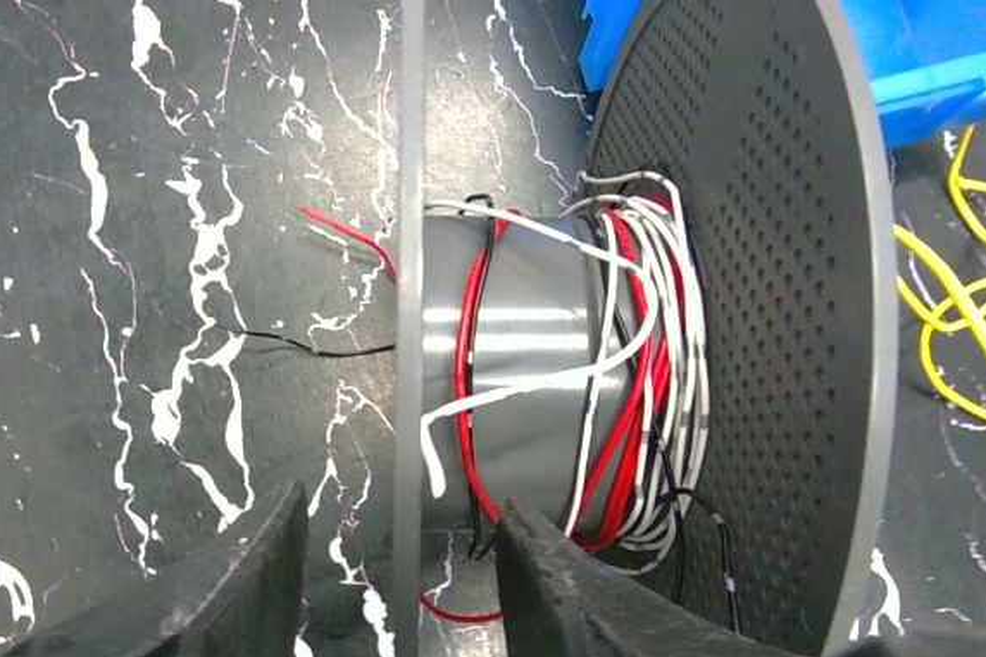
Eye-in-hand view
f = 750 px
[request] If the left half of the photo were blacked out, could you still see the part of the blue plastic bin at (x=961, y=87)?
[reply] yes
[request] If one sentence says the blue plastic bin at (x=961, y=87) is not left of centre and another says the blue plastic bin at (x=961, y=87) is not right of centre, which sentence is correct, the second or the first?
[reply] the first
